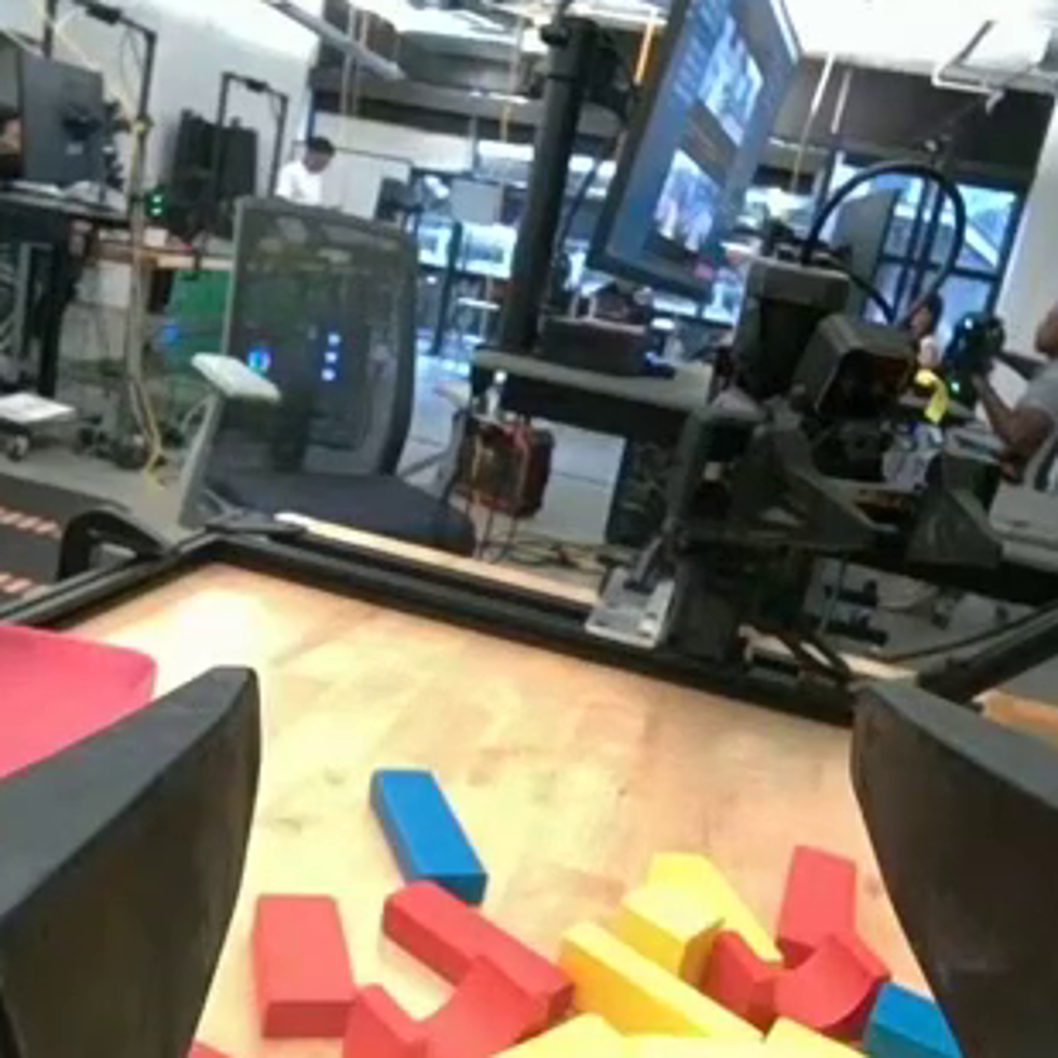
Q: To sit in the horizontal centre of the image, should the red block at pixel [303, 960] move right or left?
A: Right
Q: Does the red block at pixel [303, 960] have a width below 6.7 cm?
A: Yes
Q: How far should the red block at pixel [303, 960] move left/right, up/down and forward/back, in the camera's frame, to reach where the blue block at pixel [422, 833] is?
A: 4 cm to the right / 2 cm up / 9 cm forward
